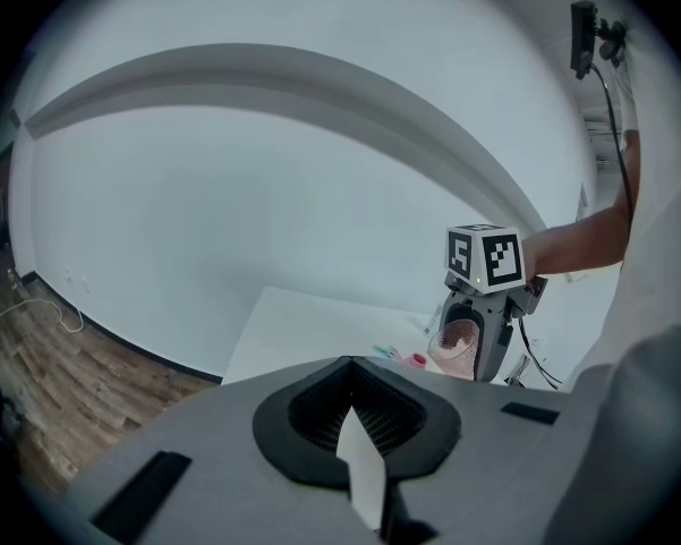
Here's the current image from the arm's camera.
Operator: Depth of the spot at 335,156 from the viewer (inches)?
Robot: Estimated at 20.5 inches.
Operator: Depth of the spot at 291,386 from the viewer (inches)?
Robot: Estimated at 2.5 inches.
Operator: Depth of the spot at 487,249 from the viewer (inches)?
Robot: Estimated at 5.5 inches.
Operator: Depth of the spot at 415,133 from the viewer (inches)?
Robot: Estimated at 20.2 inches.
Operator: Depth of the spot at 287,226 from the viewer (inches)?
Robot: Estimated at 22.6 inches.
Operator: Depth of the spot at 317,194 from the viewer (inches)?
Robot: Estimated at 21.8 inches.
